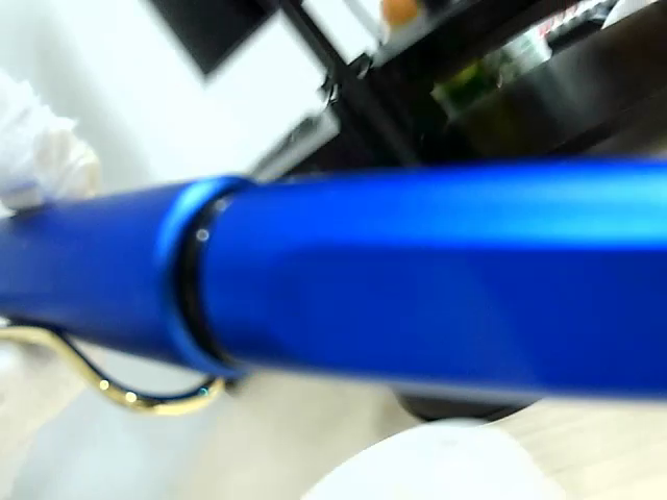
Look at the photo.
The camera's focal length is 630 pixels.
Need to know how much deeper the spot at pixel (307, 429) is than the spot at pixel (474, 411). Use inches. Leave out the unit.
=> 4.3
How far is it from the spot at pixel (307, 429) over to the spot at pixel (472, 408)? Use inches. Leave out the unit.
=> 5.6
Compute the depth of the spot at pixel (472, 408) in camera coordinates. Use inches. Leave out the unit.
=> 11.3
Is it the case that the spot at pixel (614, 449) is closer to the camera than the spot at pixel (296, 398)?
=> Yes
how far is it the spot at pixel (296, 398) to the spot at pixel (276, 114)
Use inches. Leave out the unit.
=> 17.2
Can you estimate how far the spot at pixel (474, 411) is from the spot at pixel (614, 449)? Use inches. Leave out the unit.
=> 3.5
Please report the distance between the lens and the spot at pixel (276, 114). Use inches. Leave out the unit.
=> 30.1
